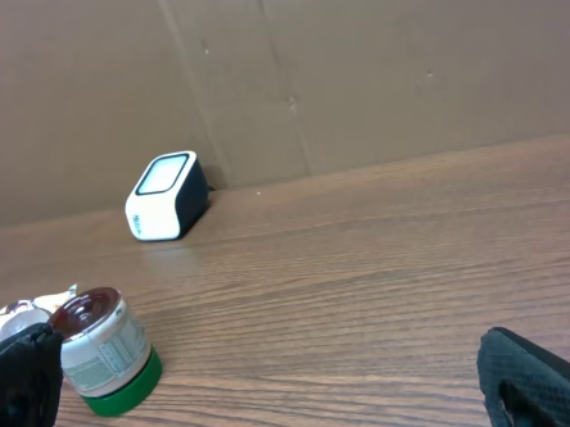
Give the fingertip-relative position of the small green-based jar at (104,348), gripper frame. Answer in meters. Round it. left by 0.13 meters / down by 0.16 meters / forward by 0.16 meters
